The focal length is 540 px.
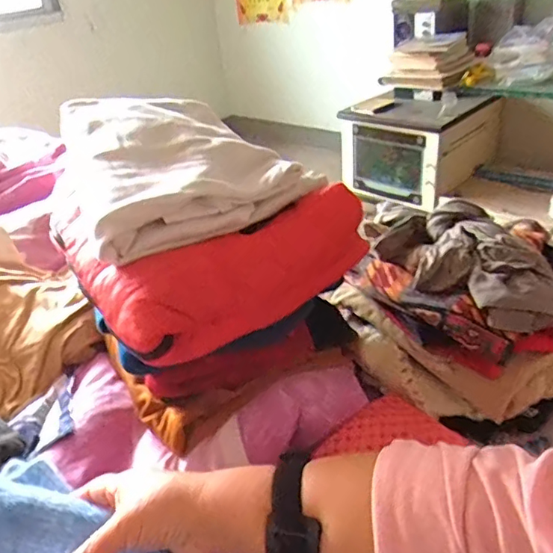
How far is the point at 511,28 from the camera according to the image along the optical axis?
1.655 metres

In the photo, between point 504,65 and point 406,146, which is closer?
point 504,65

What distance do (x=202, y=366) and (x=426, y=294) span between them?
0.771 feet

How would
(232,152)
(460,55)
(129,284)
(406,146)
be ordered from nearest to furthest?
1. (129,284)
2. (232,152)
3. (460,55)
4. (406,146)

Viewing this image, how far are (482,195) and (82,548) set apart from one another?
6.447 ft

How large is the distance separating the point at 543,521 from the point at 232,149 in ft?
1.230

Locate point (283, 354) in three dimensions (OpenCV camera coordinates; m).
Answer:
(0.007, 0.077, 0.535)

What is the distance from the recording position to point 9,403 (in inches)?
23.96

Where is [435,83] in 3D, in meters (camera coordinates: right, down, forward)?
(0.477, -0.581, 1.623)

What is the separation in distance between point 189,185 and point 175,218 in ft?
0.102

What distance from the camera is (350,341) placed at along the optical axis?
1.941 feet

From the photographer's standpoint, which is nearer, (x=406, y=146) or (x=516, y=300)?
(x=516, y=300)

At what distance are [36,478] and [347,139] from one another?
1.854 metres

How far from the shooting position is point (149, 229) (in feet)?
1.453

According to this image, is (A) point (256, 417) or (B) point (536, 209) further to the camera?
(B) point (536, 209)

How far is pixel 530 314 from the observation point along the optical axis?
19.77 inches

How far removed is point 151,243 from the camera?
1.471 ft

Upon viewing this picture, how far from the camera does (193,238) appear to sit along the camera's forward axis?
1.494ft

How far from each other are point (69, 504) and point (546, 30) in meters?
1.832

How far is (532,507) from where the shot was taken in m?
0.266

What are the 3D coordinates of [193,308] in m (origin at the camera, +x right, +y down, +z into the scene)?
(-0.064, 0.024, 0.414)

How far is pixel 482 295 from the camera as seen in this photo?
0.511 metres

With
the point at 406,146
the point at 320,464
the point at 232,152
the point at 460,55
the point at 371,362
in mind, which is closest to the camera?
the point at 320,464
